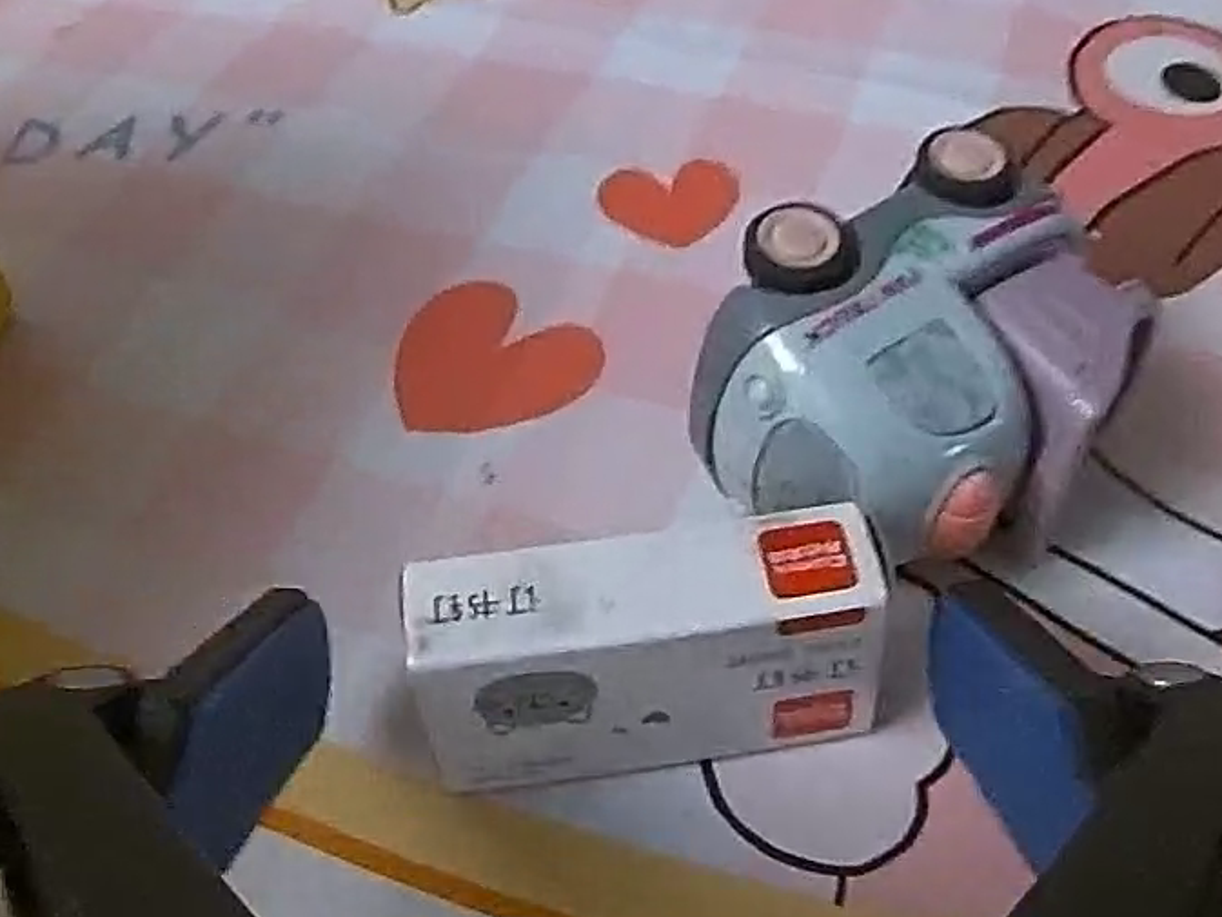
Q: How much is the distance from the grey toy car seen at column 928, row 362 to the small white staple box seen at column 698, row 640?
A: About 4.4 cm
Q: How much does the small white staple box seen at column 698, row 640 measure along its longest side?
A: About 5.2 cm
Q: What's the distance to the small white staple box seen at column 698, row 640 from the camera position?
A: About 14.4 cm
